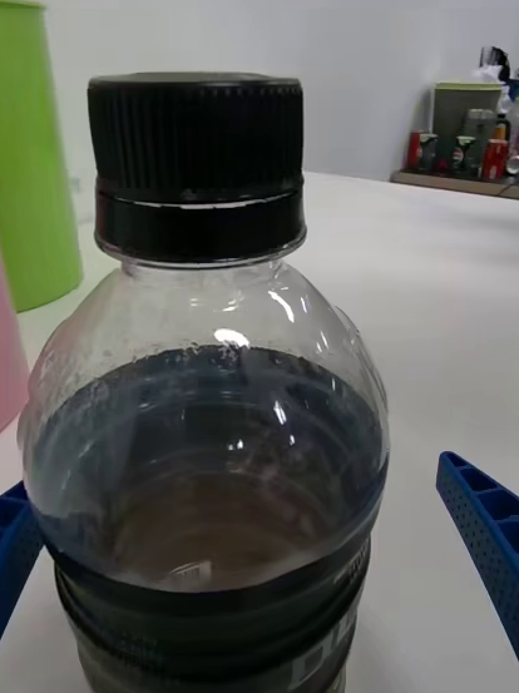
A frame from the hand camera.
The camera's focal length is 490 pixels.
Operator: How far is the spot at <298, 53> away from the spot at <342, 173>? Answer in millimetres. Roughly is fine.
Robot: roughly 346 mm
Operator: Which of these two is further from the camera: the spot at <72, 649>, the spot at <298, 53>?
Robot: the spot at <298, 53>
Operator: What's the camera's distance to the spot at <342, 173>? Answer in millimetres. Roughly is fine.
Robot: roughly 1185 mm
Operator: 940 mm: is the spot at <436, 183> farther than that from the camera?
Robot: yes
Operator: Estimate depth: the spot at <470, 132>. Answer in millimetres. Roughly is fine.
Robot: roughly 1416 mm
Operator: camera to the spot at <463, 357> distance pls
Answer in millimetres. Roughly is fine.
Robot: roughly 347 mm
